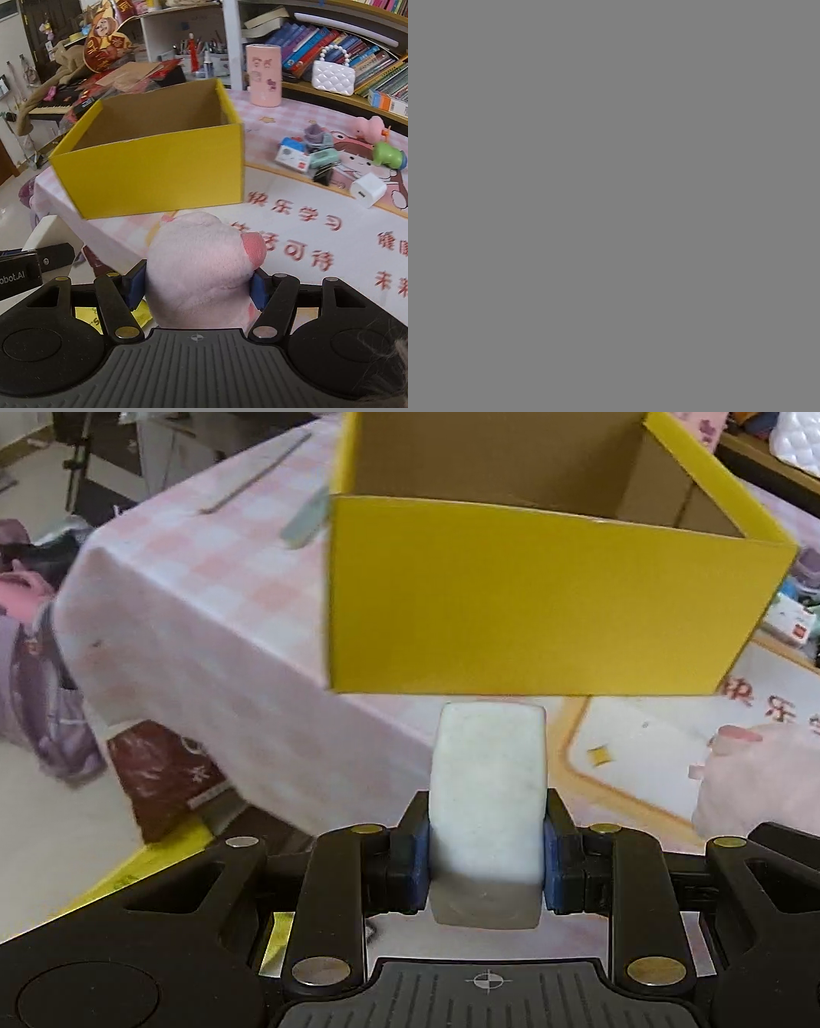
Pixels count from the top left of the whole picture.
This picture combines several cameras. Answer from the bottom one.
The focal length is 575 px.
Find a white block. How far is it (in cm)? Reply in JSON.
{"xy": [487, 796], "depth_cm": 12.8}
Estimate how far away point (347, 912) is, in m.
0.073
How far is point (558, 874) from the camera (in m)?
0.099
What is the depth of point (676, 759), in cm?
31.1
